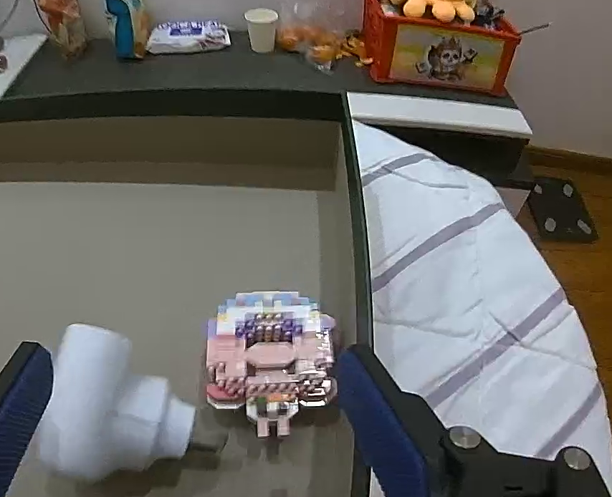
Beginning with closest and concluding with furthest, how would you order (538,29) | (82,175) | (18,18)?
1. (82,175)
2. (18,18)
3. (538,29)

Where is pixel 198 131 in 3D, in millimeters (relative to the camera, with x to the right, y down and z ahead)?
(-60, -67, 240)

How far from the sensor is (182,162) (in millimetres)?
252

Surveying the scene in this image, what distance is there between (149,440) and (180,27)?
103.7 cm

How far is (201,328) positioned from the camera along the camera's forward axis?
20.0 centimetres

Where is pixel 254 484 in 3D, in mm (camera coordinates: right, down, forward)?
(-16, 95, 161)

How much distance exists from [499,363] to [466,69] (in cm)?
83.5

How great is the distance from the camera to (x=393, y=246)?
0.239 m

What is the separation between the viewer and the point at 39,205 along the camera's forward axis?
0.235m

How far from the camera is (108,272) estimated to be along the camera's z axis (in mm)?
212

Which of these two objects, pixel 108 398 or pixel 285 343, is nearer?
pixel 108 398

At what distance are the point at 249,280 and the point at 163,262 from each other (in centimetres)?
4.6

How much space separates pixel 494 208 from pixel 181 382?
209 mm

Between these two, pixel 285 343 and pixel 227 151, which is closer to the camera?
pixel 285 343

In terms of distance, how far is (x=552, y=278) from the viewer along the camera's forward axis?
0.772 ft

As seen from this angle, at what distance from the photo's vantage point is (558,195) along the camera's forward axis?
1.308 meters

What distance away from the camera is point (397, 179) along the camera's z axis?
26.9 centimetres

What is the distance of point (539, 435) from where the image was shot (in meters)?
0.181

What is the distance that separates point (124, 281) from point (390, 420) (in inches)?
6.52

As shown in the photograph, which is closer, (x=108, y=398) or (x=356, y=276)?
(x=108, y=398)

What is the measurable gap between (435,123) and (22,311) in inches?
31.76

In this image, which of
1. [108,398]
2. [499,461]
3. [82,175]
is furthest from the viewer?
[82,175]

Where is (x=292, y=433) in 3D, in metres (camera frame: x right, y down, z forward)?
(-0.002, 0.077, 0.175)
